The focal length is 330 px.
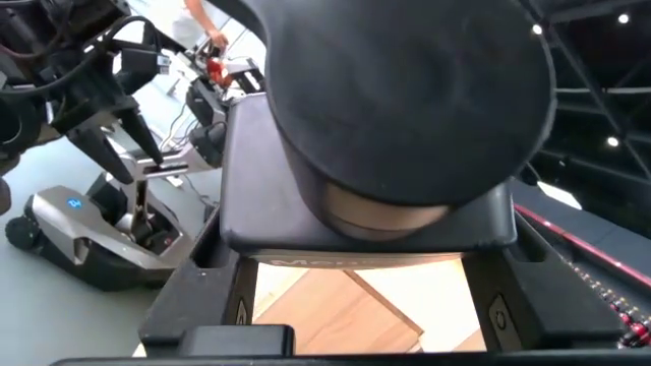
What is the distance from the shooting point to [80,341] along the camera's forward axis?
1148mm

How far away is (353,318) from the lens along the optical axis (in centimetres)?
67.6

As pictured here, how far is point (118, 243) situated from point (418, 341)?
1057 mm

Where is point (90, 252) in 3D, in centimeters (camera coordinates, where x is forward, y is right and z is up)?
(116.3, -81.8, -25.3)

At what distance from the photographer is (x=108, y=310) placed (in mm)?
1277

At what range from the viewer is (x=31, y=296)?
112.2cm

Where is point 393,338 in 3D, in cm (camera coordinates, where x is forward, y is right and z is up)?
(69.5, 14.7, -33.0)

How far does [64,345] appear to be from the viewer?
3.652 feet

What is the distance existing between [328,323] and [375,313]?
100 mm

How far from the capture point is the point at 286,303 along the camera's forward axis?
2.159 feet

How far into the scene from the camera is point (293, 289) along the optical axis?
65.1 cm

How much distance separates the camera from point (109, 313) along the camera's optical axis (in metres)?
1.27

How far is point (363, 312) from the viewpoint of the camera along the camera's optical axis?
26.55 inches

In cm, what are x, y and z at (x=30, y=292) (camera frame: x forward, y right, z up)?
(112.7, -99.6, -38.0)
